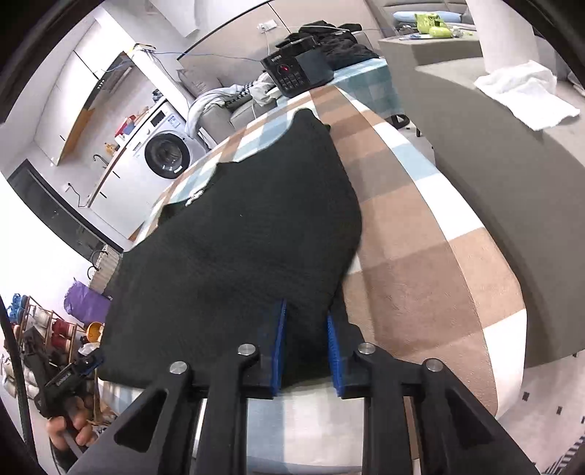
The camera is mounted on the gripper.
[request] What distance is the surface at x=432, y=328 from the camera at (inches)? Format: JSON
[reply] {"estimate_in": 4.3}
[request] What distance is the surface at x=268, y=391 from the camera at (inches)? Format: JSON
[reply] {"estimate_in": 2.5}
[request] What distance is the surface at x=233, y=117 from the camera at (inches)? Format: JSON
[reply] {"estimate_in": 58.0}
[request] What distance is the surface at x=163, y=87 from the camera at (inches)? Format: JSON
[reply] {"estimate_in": 50.2}
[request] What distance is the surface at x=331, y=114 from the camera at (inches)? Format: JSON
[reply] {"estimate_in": 13.1}
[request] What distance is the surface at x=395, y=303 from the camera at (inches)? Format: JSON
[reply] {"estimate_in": 5.1}
